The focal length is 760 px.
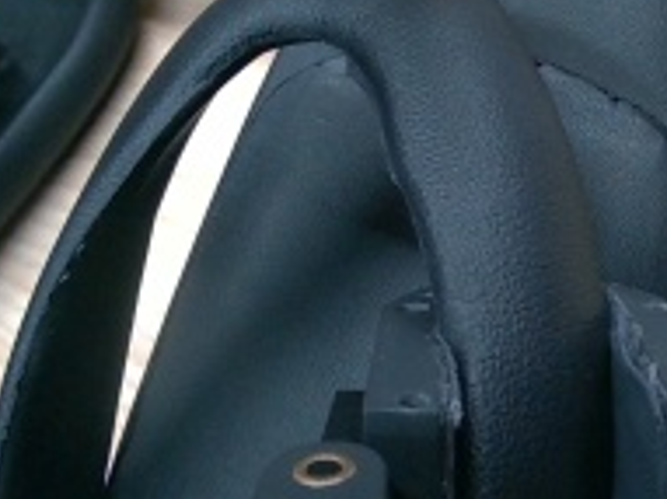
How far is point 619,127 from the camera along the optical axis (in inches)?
5.71

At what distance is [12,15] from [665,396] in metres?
0.269

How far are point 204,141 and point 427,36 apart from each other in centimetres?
16.0

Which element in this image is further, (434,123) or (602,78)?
(602,78)

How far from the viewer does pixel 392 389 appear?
0.248ft

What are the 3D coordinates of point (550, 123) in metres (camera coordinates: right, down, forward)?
(0.026, -0.015, 0.088)

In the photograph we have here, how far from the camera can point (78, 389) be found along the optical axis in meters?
0.173

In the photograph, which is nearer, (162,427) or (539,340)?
(539,340)

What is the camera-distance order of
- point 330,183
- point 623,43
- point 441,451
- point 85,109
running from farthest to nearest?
point 85,109 > point 330,183 > point 623,43 > point 441,451

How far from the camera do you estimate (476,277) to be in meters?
0.082

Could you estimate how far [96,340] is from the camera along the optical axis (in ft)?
0.566

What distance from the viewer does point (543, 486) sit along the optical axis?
0.252 feet

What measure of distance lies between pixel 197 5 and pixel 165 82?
0.139 metres

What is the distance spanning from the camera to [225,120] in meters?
0.246

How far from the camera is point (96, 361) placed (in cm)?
17.4

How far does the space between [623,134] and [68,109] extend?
17.9 cm

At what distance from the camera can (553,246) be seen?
8.2 cm

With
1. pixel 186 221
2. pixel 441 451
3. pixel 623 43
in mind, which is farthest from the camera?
pixel 186 221

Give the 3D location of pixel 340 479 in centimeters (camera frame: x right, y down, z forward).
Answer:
(0.1, 2.1, 6.8)

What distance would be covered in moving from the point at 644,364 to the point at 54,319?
122mm

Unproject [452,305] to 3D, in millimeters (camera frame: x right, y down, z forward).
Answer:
(13, 6, 83)

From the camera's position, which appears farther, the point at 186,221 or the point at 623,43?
the point at 186,221
